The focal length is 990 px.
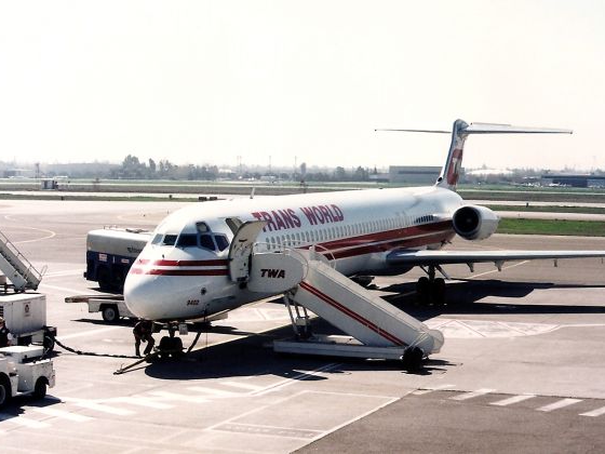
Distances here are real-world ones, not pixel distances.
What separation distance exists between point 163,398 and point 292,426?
393 centimetres

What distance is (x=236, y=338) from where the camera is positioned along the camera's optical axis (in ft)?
104

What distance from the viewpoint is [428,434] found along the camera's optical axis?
1971 centimetres

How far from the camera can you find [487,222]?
44784 millimetres

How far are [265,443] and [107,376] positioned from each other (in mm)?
7631

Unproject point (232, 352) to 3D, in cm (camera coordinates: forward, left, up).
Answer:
(2908, 204, -368)

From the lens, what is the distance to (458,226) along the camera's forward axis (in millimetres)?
45895

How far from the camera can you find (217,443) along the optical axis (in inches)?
748

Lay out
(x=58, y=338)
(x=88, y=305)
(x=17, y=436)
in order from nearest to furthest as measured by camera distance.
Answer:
(x=17, y=436) < (x=58, y=338) < (x=88, y=305)

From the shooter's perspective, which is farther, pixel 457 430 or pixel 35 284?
pixel 35 284

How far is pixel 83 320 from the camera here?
35.2 m

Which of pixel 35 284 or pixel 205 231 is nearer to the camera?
pixel 205 231

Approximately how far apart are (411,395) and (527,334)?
10.4m

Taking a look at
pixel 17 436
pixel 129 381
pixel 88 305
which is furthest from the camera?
pixel 88 305

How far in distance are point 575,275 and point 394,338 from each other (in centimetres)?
2651

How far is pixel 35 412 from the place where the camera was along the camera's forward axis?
2161cm

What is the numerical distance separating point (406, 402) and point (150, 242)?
967cm

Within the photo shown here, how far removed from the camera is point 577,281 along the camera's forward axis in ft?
158

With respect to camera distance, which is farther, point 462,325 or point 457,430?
point 462,325

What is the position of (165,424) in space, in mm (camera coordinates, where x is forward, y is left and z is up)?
(20483, 2810, -4055)

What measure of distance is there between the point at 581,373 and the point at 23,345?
15254 millimetres

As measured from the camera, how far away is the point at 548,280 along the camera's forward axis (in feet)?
161

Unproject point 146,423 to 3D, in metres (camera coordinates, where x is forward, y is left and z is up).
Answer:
(20.60, 3.23, -4.05)
